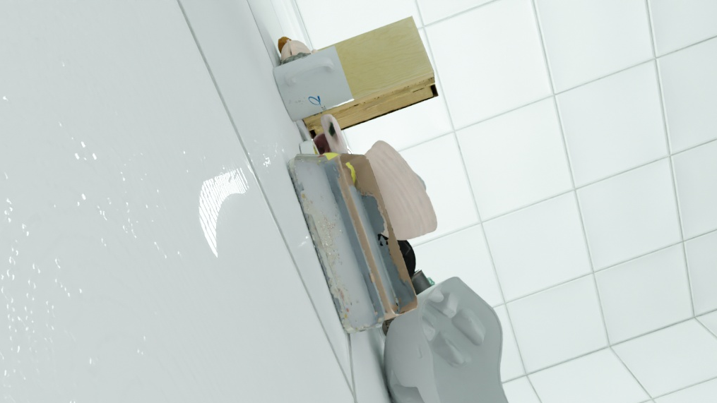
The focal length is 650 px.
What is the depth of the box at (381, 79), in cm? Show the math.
Opposite edges: (325, 112), (434, 72)
Real span: about 21.5 cm
Apparent span = sqrt((434 - 325)^2 + (112 - 72)^2) = 116 px
Distance = focal length * real span / apparent span = 650 * 21.5 / 116 = 120.5 cm
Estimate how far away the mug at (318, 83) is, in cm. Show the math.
Opposite edges: (280, 95), (344, 71)
Real span: about 10.0 cm
Apparent span = sqrt((344 - 280)^2 + (95 - 71)^2) = 68 px
Distance = focal length * real span / apparent span = 650 * 10.0 / 68 = 95.6 cm
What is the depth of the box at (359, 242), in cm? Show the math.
Opposite edges: (324, 154), (383, 323)
Real span: about 21.8 cm
Apparent span = sqrt((383 - 324)^2 + (323 - 154)^2) = 179 px
Distance = focal length * real span / apparent span = 650 * 21.8 / 179 = 79.2 cm
